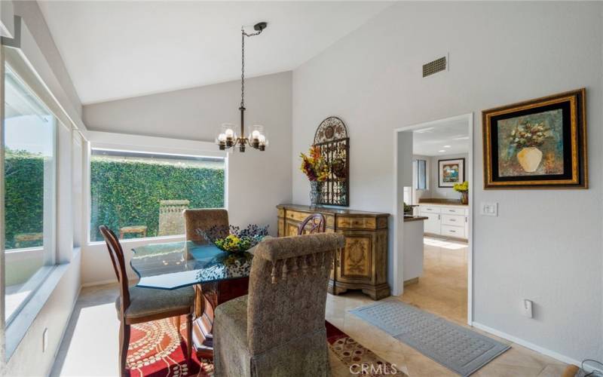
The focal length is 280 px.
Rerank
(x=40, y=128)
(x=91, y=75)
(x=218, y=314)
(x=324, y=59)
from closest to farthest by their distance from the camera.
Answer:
(x=218, y=314) → (x=40, y=128) → (x=91, y=75) → (x=324, y=59)

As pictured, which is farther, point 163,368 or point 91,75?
point 91,75

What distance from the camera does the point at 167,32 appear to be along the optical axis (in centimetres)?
249

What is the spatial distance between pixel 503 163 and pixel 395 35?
206cm

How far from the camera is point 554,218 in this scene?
7.26ft

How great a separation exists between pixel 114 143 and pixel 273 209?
263 centimetres

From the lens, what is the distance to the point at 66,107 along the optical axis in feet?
7.73

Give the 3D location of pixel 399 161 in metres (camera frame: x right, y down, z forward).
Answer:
(1.22, -0.34, 3.46)

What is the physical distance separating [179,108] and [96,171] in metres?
1.42

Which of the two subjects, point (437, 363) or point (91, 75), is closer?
point (437, 363)

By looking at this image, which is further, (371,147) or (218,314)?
(371,147)

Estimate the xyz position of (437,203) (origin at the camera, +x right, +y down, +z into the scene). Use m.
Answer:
(3.74, 0.40, 7.58)

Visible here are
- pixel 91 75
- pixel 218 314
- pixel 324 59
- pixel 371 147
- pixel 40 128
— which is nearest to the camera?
pixel 218 314

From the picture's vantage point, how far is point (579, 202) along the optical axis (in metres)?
2.09

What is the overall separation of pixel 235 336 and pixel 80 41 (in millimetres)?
2500

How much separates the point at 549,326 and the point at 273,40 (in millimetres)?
4150

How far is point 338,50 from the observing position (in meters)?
4.30

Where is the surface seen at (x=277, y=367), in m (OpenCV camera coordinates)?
(-0.13, 0.98, 1.51)

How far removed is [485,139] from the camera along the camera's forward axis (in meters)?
2.61

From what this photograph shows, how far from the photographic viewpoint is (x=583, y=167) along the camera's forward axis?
2051 mm

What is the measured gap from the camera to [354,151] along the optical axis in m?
4.02

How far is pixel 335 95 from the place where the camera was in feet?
14.3

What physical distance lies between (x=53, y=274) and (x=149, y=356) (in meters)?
1.17
